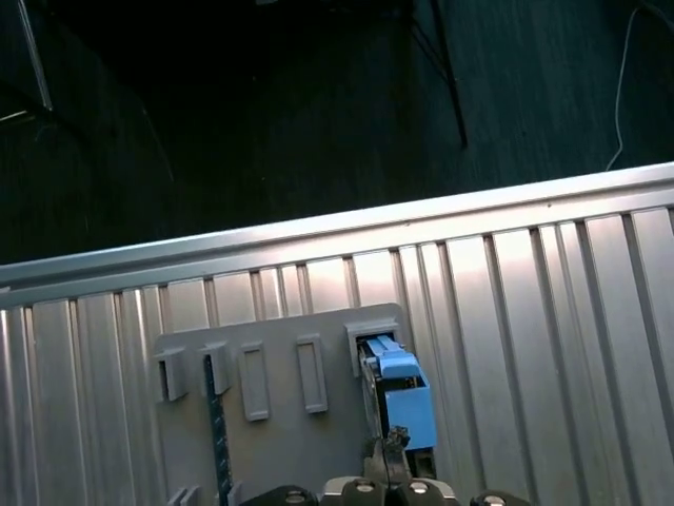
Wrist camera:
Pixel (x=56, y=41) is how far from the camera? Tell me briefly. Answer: 117.9 cm, roughly.
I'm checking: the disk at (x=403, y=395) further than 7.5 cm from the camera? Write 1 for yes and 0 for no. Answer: 1
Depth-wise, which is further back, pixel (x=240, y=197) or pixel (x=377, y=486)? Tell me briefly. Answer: The more distant is pixel (x=240, y=197).
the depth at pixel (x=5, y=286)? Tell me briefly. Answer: Approximately 35.2 cm.
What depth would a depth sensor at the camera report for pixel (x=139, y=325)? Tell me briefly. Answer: The camera is 34.5 cm from pixel (x=139, y=325).
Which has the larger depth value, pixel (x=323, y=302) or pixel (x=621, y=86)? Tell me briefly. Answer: I'd go with pixel (x=621, y=86).
